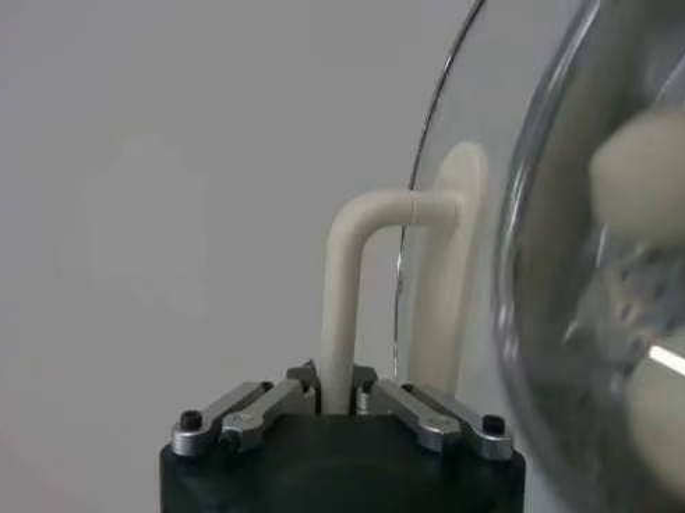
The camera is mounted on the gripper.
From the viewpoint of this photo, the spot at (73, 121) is 19.0 in away.
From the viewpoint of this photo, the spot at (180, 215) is 20.5 in away.
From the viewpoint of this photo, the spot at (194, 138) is 19.6 in away.
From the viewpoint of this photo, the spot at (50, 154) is 19.2 in away.
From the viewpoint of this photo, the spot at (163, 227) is 20.6 in away.
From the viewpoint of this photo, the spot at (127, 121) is 19.2 in away.
